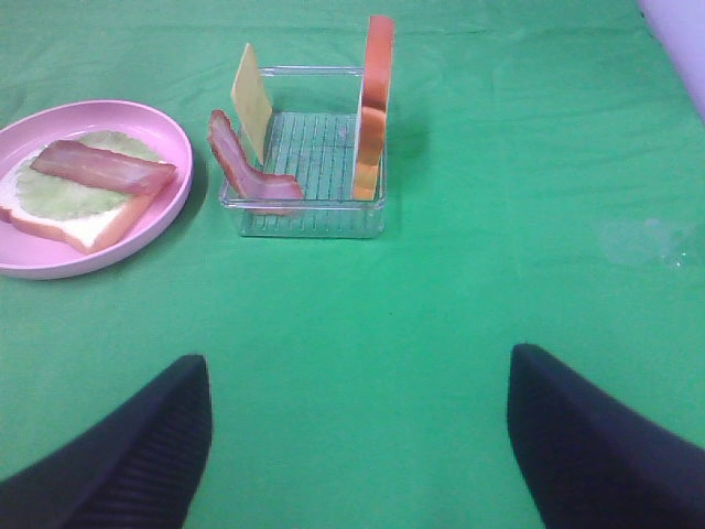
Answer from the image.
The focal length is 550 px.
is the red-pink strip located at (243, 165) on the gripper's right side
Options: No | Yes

No

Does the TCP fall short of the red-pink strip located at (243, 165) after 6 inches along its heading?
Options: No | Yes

Yes

